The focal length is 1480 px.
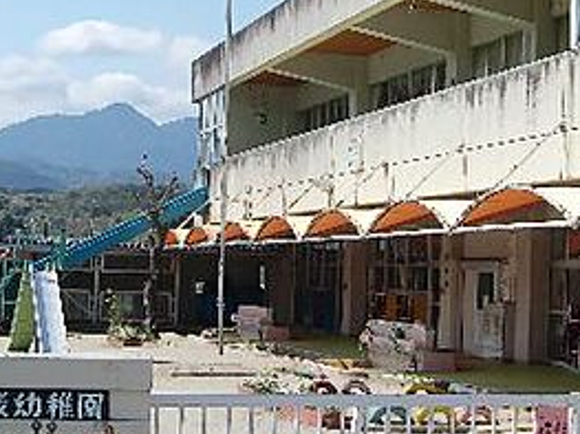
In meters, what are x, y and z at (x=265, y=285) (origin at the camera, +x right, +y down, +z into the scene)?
(-0.78, 2.22, 48.32)

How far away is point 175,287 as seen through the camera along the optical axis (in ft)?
157

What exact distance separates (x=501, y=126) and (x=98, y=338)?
20.8 meters

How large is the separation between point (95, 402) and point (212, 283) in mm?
39828

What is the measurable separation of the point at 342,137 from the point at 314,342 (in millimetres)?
6199

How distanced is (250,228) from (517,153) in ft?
51.8

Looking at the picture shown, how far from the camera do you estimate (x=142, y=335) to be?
40.2m

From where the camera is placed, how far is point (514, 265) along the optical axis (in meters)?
28.0

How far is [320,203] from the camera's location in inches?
1429

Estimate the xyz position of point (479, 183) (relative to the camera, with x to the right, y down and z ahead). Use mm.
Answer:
(3328, -581, 25943)

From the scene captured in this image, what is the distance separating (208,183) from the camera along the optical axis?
163 ft

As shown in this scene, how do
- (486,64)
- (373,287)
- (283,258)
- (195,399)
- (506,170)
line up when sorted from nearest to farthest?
(195,399), (506,170), (486,64), (373,287), (283,258)

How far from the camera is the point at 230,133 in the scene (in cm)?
4913

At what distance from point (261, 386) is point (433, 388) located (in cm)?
266

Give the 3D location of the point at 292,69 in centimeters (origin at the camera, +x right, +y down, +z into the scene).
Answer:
(7, -421, 4238)

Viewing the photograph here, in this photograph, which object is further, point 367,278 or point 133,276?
point 133,276

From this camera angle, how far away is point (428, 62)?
36004 millimetres

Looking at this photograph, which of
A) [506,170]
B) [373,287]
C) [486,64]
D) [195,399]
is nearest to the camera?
[195,399]

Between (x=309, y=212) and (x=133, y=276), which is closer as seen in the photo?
(x=309, y=212)

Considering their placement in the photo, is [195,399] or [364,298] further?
[364,298]

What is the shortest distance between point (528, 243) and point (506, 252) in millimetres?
1192

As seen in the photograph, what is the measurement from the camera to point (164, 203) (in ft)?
159

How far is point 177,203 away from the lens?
4853cm
